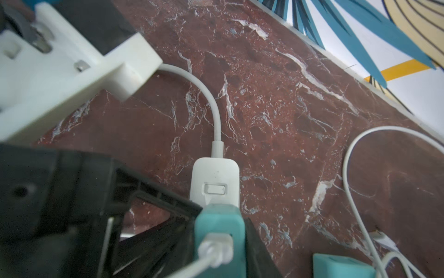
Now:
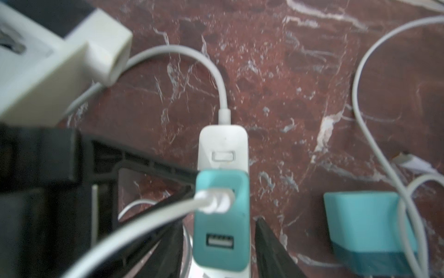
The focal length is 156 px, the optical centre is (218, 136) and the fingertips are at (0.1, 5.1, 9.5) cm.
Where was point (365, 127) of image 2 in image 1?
[351, 198]
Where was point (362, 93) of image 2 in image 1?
[350, 167]
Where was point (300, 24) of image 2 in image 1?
[309, 93]
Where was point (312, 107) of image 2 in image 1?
[311, 170]
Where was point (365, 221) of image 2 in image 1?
out of view
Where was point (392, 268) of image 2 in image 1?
out of view
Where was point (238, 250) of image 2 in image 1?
out of view
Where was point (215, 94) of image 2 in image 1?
[229, 135]
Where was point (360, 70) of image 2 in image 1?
[351, 148]
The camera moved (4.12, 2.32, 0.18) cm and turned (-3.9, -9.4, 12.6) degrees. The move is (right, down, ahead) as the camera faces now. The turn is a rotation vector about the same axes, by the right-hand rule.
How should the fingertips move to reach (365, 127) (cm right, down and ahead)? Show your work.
In image 1: (351, 198)
Lens distortion: small
Without the rotation = (351, 198) rotated by (3.9, 9.4, -12.6) degrees = (411, 158)
Disparity in x = 411 − 365 = 46 px
Pixels from centre = 411 − 218 = 193 px
Depth = (focal length × move right − pixels from centre × move ahead) / disparity = (156 × 4.12 − 193 × 0.18) / 46 = (642.72 − 34.74) / 46 = 607.98 / 46 = 13.2 cm
Right of the camera = (x − centre x) × depth / focal length = (365 − 218) × 13.2 / 156 = 12.4 cm
Down from the camera = (y − centre y) × depth / focal length = (127 − 136) × 13.2 / 156 = -0.8 cm
Offset = (right, down, depth) − fingertips = (12.4, -0.8, 13.2) − (0.1, 5.1, 9.5) = (12.3, -5.9, 3.7) cm
Between the fingers? no
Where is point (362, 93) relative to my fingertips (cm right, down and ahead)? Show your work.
In image 1: (350, 167)
Lens distortion: small
Without the rotation = (350, 167) rotated by (3.9, 9.4, -12.6) degrees = (404, 123)
Disparity in x = 404 − 362 = 42 px
Pixels from centre = 404 − 218 = 186 px
Depth = (focal length × move right − pixels from centre × move ahead) / disparity = (156 × 4.12 − 186 × 0.18) / 42 = (642.72 − 33.48) / 42 = 609.24 / 42 = 14.5 cm
Right of the camera ≈ 13.5 cm
Down from the camera ≈ -3.8 cm
Offset = (right, down, depth) − fingertips = (13.5, -3.8, 14.5) − (0.1, 5.1, 9.5) = (13.4, -8.9, 5.0) cm
Between the fingers? no
